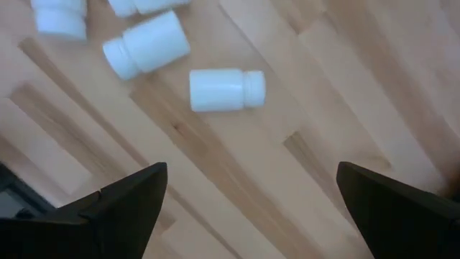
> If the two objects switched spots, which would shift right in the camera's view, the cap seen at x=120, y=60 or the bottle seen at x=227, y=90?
The cap
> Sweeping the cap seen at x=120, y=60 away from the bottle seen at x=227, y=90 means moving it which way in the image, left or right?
Left
